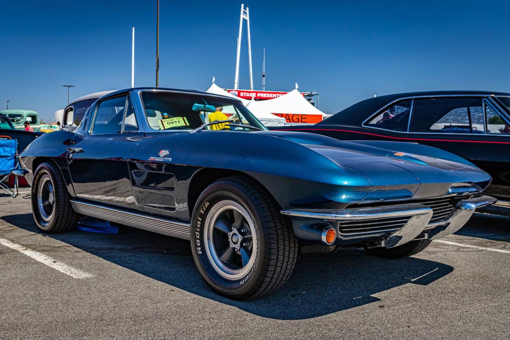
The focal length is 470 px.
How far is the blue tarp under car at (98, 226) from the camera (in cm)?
435.9
